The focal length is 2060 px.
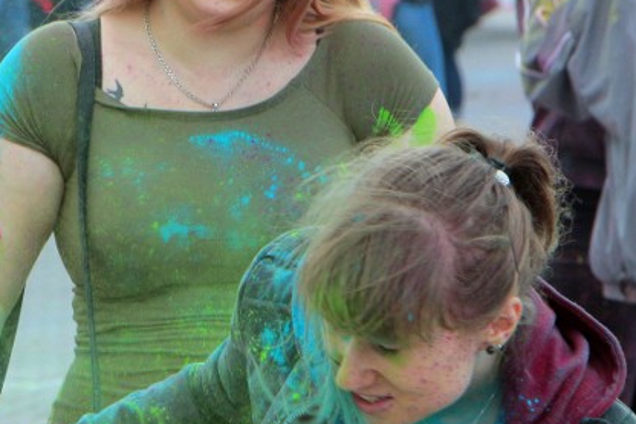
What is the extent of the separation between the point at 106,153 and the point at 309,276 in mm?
792

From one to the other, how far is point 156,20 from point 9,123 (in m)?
0.28

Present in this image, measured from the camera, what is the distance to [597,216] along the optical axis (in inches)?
162

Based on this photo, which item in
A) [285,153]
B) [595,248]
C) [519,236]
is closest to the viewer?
[519,236]

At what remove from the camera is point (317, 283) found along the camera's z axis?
2046 mm

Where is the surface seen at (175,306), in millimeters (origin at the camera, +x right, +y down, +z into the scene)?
(-192, 127, 2766)

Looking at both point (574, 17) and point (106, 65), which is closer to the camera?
point (106, 65)

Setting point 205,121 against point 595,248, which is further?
point 595,248

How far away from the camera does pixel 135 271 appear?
275cm

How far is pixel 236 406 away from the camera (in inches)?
92.4

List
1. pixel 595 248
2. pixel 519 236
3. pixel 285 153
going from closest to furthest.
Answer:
pixel 519 236 → pixel 285 153 → pixel 595 248

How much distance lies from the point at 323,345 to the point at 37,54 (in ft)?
2.86

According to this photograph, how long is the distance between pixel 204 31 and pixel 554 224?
815 mm

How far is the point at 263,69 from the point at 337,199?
77cm

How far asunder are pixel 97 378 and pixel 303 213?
35cm

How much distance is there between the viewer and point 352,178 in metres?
2.18

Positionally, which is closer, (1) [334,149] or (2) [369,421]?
(2) [369,421]

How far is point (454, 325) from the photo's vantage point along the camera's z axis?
206 cm

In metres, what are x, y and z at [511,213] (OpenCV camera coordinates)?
(0.20, 0.00, 2.14)

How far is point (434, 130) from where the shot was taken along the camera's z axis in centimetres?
291

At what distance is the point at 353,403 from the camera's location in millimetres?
2160

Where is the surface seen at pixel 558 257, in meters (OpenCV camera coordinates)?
(0.51, 0.10, 4.34)

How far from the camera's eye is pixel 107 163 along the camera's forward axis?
2.78 m
